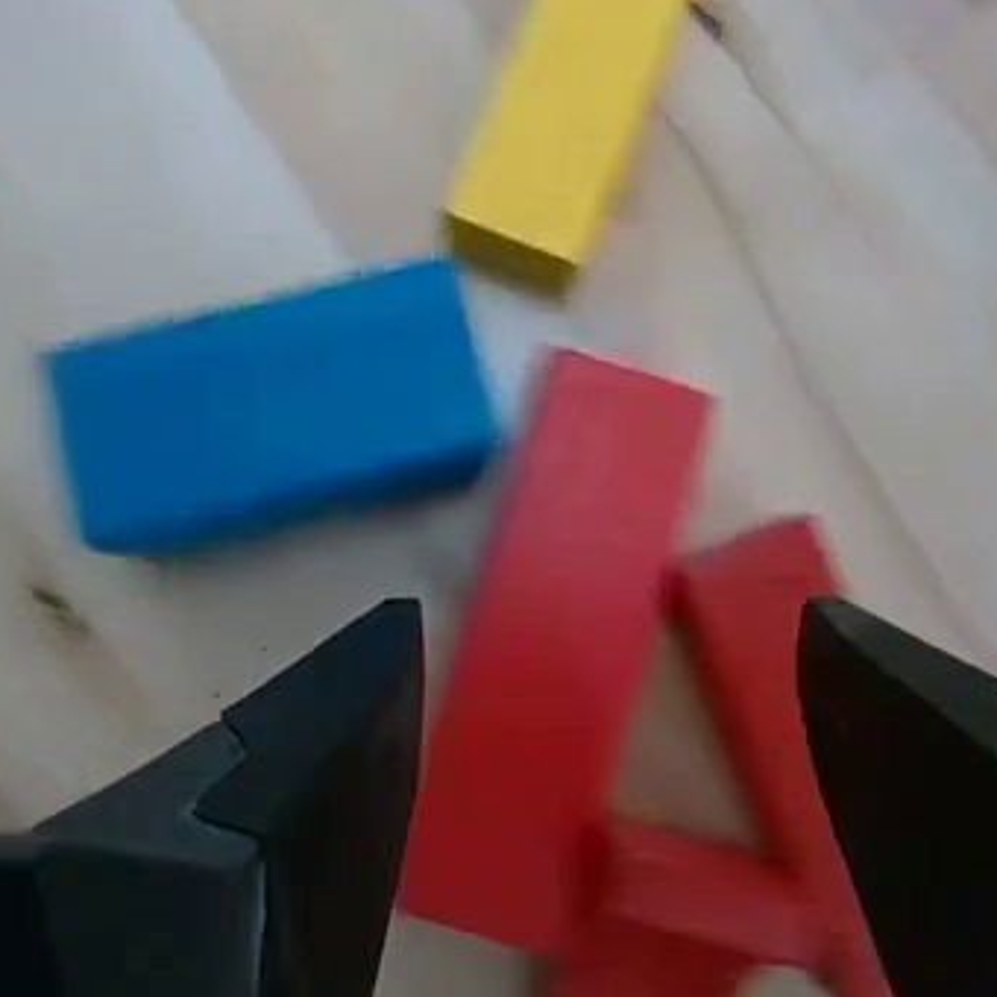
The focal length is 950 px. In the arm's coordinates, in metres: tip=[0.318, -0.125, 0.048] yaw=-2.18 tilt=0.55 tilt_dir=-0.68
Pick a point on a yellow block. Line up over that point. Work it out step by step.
Yellow block: pixel (570, 98)
Spot straight below the gripper: (574, 648)
Error right in the picture ≈ -0.001 m
Error up in the picture ≈ 0.090 m
Picture right, in the arm's axes = (cos(yaw), sin(yaw)) = (cos(-2.18), sin(-2.18)) = (-0.572, -0.820)
Picture up, in the arm's axes = (-sin(yaw), cos(yaw)) = (0.820, -0.572)
Move = error right × picture right + error up × picture up = -0.001 × (-0.572, -0.820) + 0.090 × (0.820, -0.572) = (0.074, -0.051) m
Goal = tip + move = (0.318, -0.125) + (0.074, -0.051) = (0.392, -0.176) m
Length of the move = √(0.074² + (-0.051)²) = 0.090 m
Lined up before moving (within 0.02 m)? 0.090 ≥ 0.02, so no
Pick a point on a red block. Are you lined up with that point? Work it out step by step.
Red block: pixel (564, 620)
Spot straight below the gripper: (574, 648)
Error right in the picture ≈ -0.002 m
Error up in the picture ≈ 0.005 m
Picture right, in the arm's axes = (cos(yaw), sin(yaw)) = (cos(-2.18), sin(-2.18)) = (-0.572, -0.820)
Picture up, in the arm's axes = (-sin(yaw), cos(yaw)) = (0.820, -0.572)
Move = error right × picture right + error up × picture up = -0.002 × (-0.572, -0.820) + 0.005 × (0.820, -0.572) = (0.005, -0.001) m
Goal = tip + move = (0.318, -0.125) + (0.005, -0.001) = (0.323, -0.126) m
Length of the move = √(0.005² + (-0.001)²) = 0.005 m
Lined up (within 0.02 m)? 0.005 < 0.02, so yes
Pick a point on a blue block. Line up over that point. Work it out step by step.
Blue block: pixel (282, 411)
Spot straight below the gripper: (574, 648)
Error right in the picture ≈ -0.042 m
Error up in the picture ≈ 0.033 m
Picture right, in the arm's axes = (cos(yaw), sin(yaw)) = (cos(-2.18), sin(-2.18)) = (-0.572, -0.820)
Picture up, in the arm's axes = (-sin(yaw), cos(yaw)) = (0.820, -0.572)
Move = error right × picture right + error up × picture up = -0.042 × (-0.572, -0.820) + 0.033 × (0.820, -0.572) = (0.051, 0.016) m
Goal = tip + move = (0.318, -0.125) + (0.051, 0.016) = (0.369, -0.109) m
Length of the move = √(0.051² + 0.016²) = 0.053 m
Lined up before moving (within 0.02 m)? 0.053 ≥ 0.02, so no
